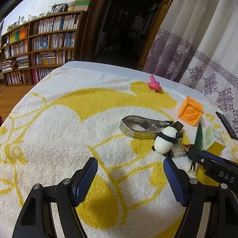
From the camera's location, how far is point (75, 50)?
3.896 feet

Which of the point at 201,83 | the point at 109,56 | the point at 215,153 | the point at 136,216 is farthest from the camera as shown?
the point at 109,56

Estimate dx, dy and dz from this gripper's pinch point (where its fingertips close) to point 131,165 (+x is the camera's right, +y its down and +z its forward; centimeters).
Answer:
(0.3, 1.9, 2.1)

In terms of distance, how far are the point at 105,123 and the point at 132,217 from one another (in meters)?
0.155

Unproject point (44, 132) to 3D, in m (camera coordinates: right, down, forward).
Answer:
(-0.125, 0.018, 0.156)

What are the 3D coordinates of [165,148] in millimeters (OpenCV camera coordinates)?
(71, 45, 158)

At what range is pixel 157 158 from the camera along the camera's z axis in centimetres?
16.3

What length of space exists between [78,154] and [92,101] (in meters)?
0.132

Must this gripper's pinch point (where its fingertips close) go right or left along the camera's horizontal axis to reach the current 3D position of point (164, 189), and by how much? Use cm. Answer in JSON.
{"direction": "right", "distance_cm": 4.9}

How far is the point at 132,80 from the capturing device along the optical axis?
37.0 cm

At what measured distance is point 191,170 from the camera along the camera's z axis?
142 mm

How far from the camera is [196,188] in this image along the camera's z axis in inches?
2.06

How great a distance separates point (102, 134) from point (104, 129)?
0.040 feet

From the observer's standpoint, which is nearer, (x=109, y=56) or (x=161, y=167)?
(x=161, y=167)

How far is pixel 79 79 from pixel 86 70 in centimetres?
8.6

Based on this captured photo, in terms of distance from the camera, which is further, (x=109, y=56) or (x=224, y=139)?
(x=109, y=56)

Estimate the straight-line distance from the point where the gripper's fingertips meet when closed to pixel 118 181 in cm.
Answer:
3.5

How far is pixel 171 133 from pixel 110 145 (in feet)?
0.312

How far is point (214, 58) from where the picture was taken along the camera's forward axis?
16.51 inches

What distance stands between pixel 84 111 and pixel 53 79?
188 mm

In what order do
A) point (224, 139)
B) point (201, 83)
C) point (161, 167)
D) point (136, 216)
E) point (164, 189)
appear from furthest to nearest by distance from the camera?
point (201, 83) → point (224, 139) → point (161, 167) → point (164, 189) → point (136, 216)

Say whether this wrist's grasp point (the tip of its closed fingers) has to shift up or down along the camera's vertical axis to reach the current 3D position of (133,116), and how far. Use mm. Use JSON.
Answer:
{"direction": "up", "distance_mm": 51}

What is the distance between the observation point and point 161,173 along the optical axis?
0.472 feet

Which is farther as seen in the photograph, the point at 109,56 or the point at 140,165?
the point at 109,56

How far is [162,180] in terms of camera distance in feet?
0.445

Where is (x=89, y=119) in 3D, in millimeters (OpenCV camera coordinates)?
(-54, -1, 200)

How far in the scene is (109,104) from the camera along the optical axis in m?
0.243
